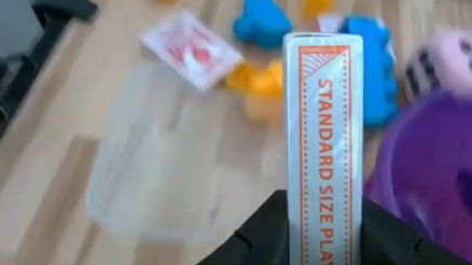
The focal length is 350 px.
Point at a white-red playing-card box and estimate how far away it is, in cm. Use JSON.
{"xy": [317, 122], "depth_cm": 8.4}
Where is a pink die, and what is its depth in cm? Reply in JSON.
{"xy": [442, 64], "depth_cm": 37.8}
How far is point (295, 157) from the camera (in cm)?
8.5
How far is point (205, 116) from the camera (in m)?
0.366
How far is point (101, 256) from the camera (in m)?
0.287
